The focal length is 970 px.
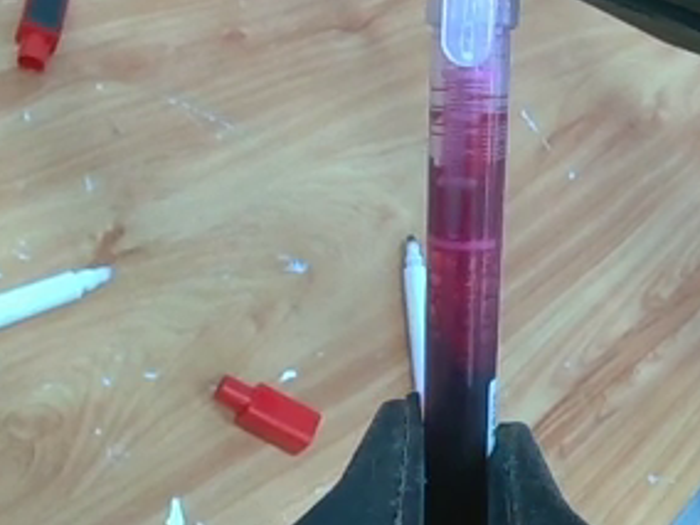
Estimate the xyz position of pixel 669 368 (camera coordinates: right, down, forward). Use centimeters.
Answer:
(14.5, 4.8, 42.2)

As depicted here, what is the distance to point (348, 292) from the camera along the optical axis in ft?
1.175

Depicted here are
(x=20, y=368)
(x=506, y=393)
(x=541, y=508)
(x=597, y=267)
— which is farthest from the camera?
(x=597, y=267)

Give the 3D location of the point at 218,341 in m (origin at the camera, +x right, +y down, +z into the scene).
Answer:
(-0.043, 0.026, 0.324)

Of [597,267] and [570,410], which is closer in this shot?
[570,410]

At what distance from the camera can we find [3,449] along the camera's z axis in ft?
0.914

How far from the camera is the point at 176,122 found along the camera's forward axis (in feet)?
1.170

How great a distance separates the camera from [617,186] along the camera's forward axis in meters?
0.462

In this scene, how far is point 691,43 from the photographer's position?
0.494 ft

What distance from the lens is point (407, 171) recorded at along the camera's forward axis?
0.400 meters

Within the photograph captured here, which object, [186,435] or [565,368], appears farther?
[565,368]

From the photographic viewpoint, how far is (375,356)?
1.150 feet

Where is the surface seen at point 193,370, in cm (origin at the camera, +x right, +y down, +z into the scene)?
(-4.9, 3.5, 31.6)

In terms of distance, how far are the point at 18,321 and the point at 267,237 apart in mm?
92

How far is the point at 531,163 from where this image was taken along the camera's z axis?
1.439ft

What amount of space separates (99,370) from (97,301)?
0.023m

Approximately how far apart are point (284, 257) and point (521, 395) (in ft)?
0.353

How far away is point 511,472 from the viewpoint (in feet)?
0.367

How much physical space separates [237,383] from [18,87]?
12.2cm

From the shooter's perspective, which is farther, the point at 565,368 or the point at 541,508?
the point at 565,368

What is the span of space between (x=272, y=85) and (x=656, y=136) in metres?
0.221

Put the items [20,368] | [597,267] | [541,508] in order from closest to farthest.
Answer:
[541,508] → [20,368] → [597,267]

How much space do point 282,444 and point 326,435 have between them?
1.9 cm
